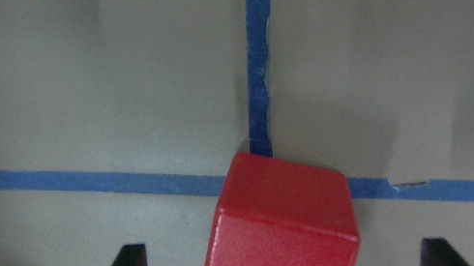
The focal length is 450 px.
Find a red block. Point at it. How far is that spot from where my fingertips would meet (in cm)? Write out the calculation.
Where the fingertips would meet: pixel (280, 251), depth: about 16.0 cm
Red block: pixel (285, 241), depth: about 15.0 cm
Forward = object depth - fingertip depth = 15.0 - 16.0 = -1.0 cm
Right of the fingertips: about 0.1 cm
Down from the fingertips: about -0.7 cm
Straight-line distance = sqrt(forward^2 + right^2 + down^2) = sqrt((-1.0)^2 + 0.1^2 + (-0.7)^2) = 1.2 cm
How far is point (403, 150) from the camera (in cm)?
18.7
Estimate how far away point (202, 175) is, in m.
0.20
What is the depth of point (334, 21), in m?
0.18
